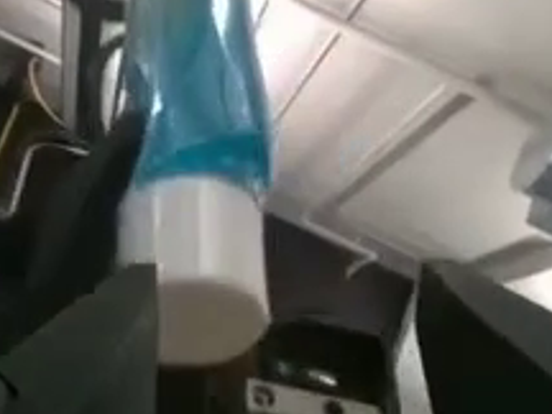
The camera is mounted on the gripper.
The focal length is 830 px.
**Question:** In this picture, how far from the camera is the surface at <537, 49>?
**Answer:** Roughly 305.8 centimeters

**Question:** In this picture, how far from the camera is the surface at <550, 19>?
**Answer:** Roughly 289.3 centimeters

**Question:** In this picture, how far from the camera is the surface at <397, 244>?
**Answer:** Roughly 512.9 centimeters

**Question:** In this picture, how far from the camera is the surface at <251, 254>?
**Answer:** Roughly 12.8 centimeters

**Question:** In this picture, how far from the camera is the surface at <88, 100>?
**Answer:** Roughly 281.5 centimeters

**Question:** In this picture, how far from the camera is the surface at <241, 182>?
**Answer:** Roughly 13.0 centimeters

